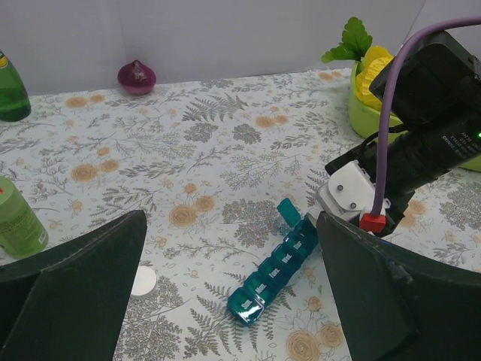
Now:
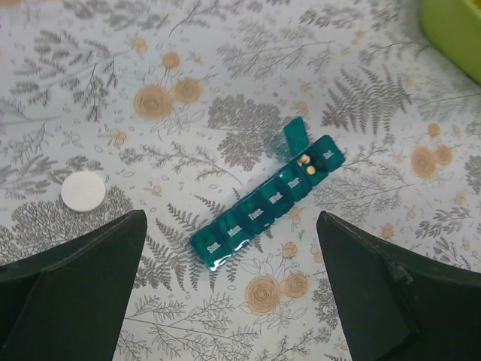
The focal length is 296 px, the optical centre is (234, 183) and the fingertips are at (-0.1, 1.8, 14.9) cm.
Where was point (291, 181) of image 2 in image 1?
[295, 244]
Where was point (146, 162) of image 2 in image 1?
[183, 255]
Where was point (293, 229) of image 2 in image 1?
[311, 285]
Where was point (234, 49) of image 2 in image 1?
[231, 173]
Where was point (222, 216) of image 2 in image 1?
[247, 279]
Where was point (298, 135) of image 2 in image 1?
[293, 215]
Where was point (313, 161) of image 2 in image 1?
[309, 229]
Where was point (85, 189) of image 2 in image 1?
[141, 279]
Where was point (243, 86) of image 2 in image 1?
[243, 193]
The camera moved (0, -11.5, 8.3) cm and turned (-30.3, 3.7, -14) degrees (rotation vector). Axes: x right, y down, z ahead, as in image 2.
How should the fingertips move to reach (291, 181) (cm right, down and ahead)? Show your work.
Same point in image 1: (295, 244)
Lens distortion: small
Without the rotation = (295, 244) rotated by (30.3, -3.7, 14) degrees = (279, 96)
Shift in y = 96 - 181 = -85 px
Pixels from centre = 96 - 183 = -87 px
Depth = (focal length * move down - pixels from centre * move ahead) / shift = (296 * (-11.5) - (-87) * 8.3) / (-85) = (-3404 - (-722.1)) / (-85) = -2681.9 / (-85) = 31.6 cm
Right of the camera = (x - centre x) * depth / focal length = (291 - 234) * 31.6 / 296 = 6.1 cm
Down from the camera = (y - centre y) * depth / focal length = (181 - 183) * 31.6 / 296 = -0.2 cm
Offset = (right, down, depth) - fingertips = (6.1, -0.2, 31.6) - (-0.1, 1.8, 14.9) = (6.2, -2.0, 16.7) cm
If I closed now, would that point be between the fingertips? no
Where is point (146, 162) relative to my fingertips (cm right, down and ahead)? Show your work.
Same point in image 1: (183, 255)
Lens distortion: small
Without the rotation = (183, 255) rotated by (30.3, -3.7, 14) degrees = (165, 78)
Shift in y = 78 - 162 = -84 px
Pixels from centre = 78 - 183 = -105 px
Depth = (focal length * move down - pixels from centre * move ahead) / shift = (296 * (-11.5) - (-105) * 8.3) / (-84) = (-3404 - (-871.5)) / (-84) = -2532.5 / (-84) = 30.1 cm
Right of the camera = (x - centre x) * depth / focal length = (146 - 234) * 30.1 / 296 = -8.9 cm
Down from the camera = (y - centre y) * depth / focal length = (162 - 183) * 30.1 / 296 = -2.1 cm
Offset = (right, down, depth) - fingertips = (-8.9, -2.1, 30.1) - (-0.1, 1.8, 14.9) = (-8.8, -3.9, 15.2) cm
If I closed now, would that point be between the fingertips? no
